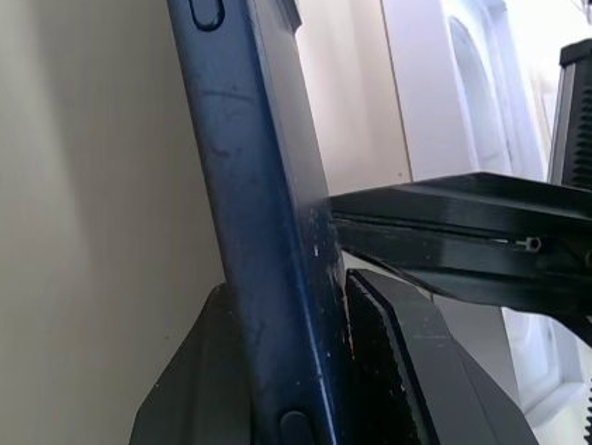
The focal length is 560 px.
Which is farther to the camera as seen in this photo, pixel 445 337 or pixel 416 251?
pixel 416 251

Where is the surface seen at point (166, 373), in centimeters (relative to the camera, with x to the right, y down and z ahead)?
(-1.7, 1.9, 7.0)

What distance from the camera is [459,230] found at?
135 millimetres

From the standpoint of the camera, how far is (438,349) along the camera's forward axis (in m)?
0.07

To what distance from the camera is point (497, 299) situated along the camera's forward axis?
139 mm

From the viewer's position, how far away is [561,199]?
0.462 feet

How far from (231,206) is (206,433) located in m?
0.03

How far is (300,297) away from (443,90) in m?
0.17

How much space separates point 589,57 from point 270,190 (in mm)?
166

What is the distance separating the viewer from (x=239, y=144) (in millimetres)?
62

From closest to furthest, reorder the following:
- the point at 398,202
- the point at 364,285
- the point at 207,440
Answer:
the point at 207,440, the point at 364,285, the point at 398,202

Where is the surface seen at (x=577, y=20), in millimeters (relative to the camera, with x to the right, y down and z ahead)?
(304, -219, 626)

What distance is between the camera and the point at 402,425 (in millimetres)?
65

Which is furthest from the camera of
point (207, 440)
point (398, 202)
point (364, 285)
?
point (398, 202)

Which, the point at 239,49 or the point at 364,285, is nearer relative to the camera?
the point at 239,49

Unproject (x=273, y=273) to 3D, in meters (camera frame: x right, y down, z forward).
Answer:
(-0.002, 0.006, 0.061)

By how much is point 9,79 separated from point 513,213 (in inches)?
4.36

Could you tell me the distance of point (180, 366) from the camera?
0.07m

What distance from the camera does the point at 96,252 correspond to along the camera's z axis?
9.3 centimetres

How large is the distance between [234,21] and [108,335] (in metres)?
0.06

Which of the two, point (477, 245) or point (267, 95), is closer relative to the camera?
point (267, 95)

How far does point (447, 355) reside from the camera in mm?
70
